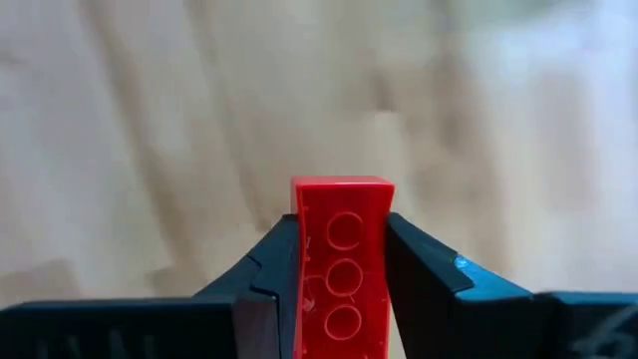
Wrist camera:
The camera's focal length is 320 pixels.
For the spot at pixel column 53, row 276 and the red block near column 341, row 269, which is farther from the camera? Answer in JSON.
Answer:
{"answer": "spot at pixel column 53, row 276"}
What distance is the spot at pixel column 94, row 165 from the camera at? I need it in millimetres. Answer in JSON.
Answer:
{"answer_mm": 148}
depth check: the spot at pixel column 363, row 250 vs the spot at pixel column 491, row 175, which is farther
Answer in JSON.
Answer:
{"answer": "spot at pixel column 491, row 175"}
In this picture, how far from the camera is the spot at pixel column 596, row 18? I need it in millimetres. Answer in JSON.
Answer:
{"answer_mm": 203}
